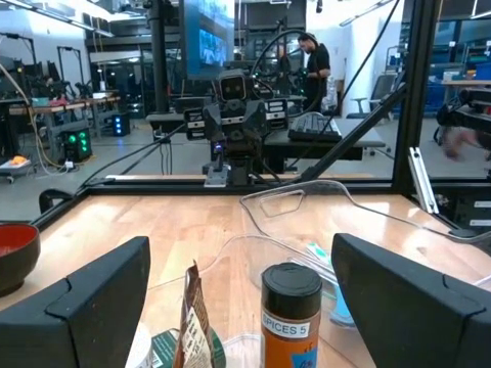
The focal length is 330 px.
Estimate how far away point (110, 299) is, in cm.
7.5
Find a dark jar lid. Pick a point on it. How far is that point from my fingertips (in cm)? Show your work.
Where the fingertips would meet: at (239, 245), depth ≈ 11.0 cm
Dark jar lid: at (291, 280), depth ≈ 24.8 cm
Forward = object depth - fingertip depth = 24.8 - 11.0 = 13.8 cm
Right of the fingertips ≈ 5.2 cm
Down from the fingertips ≈ 5.1 cm
Total distance = sqrt(forward^2 + right^2 + down^2) = sqrt(13.8^2 + 5.2^2 + 5.1^2) = 15.6 cm
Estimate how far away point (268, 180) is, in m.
0.79
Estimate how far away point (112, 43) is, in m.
5.29
